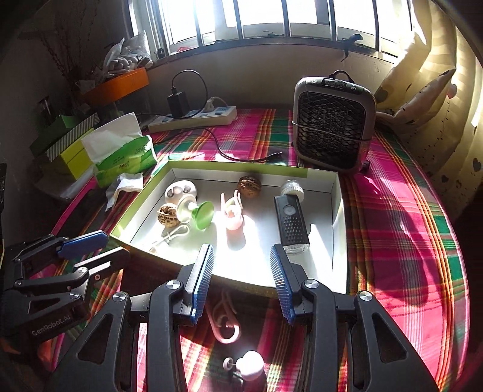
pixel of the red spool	not in this picture
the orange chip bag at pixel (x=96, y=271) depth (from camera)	no orange chip bag visible
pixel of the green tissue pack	(x=125, y=157)
